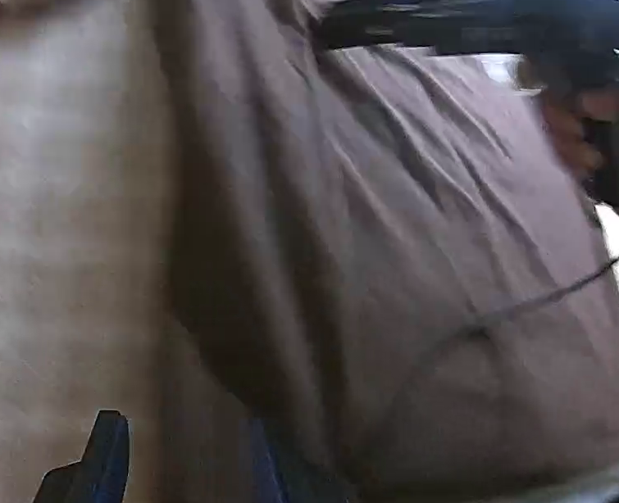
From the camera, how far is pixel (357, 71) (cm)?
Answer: 36.9
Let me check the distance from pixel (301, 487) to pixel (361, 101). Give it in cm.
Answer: 31.1
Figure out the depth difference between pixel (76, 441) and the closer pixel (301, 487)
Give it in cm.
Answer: 8.3
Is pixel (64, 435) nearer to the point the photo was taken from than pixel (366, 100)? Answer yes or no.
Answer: Yes
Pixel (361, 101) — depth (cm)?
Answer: 35.6
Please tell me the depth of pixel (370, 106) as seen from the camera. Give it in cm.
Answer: 35.8
